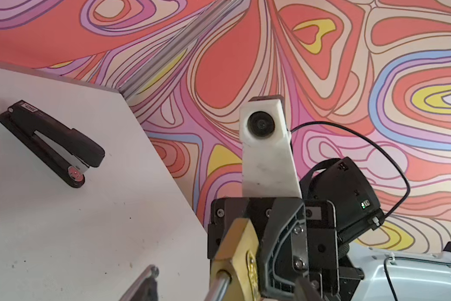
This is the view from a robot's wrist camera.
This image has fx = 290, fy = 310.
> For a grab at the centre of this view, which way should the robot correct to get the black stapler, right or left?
Left
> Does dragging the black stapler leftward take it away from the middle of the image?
Yes
